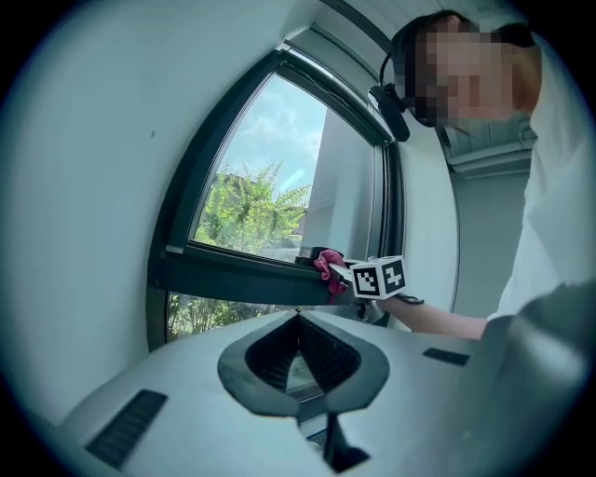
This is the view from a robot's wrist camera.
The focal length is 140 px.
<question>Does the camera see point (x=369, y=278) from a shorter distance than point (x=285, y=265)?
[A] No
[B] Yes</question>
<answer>[B] Yes</answer>
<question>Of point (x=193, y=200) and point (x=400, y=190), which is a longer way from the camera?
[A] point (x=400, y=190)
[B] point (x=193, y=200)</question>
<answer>[A] point (x=400, y=190)</answer>
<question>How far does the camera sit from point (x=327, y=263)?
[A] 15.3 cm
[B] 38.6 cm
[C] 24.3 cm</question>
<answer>[B] 38.6 cm</answer>
